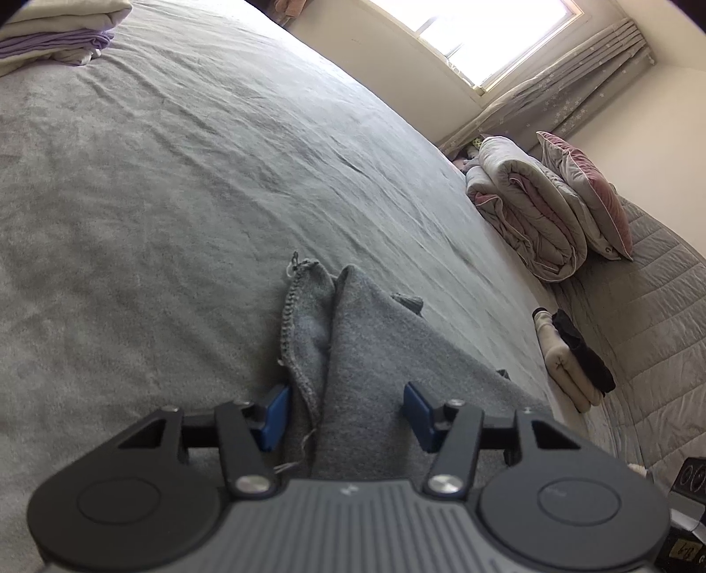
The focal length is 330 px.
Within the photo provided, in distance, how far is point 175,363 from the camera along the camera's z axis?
0.12 metres

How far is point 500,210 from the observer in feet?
3.19

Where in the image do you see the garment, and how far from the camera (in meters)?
(366, 353), 0.168 meters

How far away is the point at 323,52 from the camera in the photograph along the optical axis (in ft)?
6.17

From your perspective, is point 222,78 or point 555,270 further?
point 555,270

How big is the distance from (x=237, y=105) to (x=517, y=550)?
0.41 metres

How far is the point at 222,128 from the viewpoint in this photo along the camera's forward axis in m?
0.25

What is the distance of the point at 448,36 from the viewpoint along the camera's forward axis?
177.6 cm

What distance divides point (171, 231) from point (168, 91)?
197 mm

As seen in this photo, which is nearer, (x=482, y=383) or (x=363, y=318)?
(x=363, y=318)

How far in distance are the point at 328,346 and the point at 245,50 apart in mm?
638

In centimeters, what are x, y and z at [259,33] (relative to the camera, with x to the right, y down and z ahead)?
(-26.7, -84.1, 70.7)

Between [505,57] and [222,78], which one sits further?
[505,57]

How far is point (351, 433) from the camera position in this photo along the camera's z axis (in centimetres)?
13.1

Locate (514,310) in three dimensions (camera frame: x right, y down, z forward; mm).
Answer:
(310, -1, 559)

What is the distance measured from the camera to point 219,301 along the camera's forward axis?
6.12 inches

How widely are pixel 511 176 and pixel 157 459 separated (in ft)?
3.68

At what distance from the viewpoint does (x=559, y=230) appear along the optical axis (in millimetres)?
961
